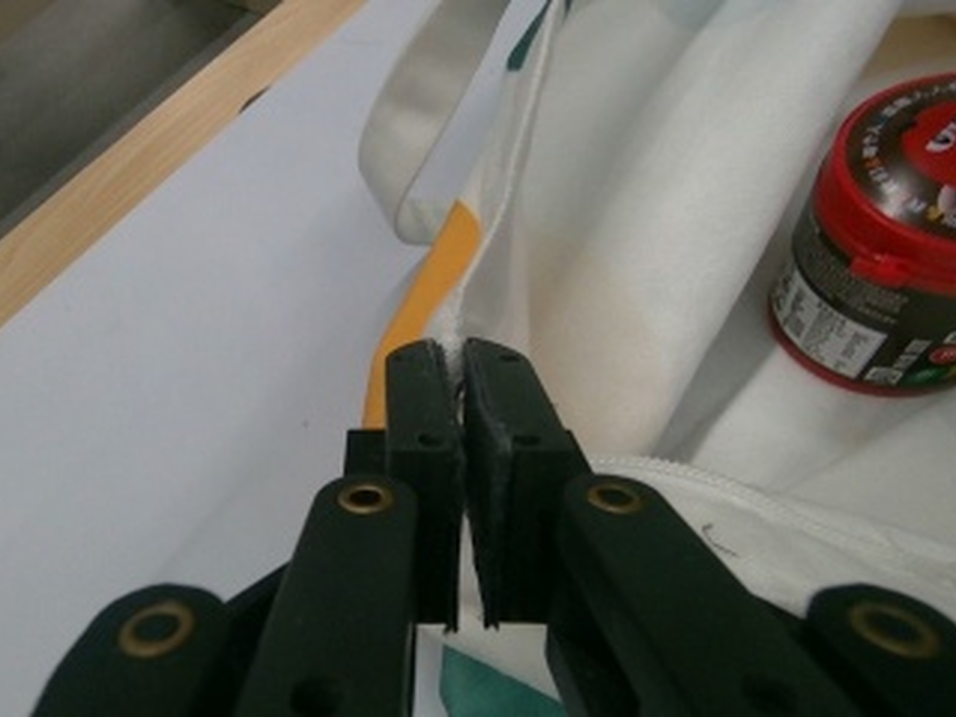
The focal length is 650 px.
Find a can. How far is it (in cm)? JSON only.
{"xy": [894, 306], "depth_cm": 17.3}
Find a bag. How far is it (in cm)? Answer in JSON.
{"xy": [610, 237], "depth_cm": 17.5}
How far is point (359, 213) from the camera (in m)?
0.31
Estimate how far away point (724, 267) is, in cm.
16.5
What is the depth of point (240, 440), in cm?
26.0
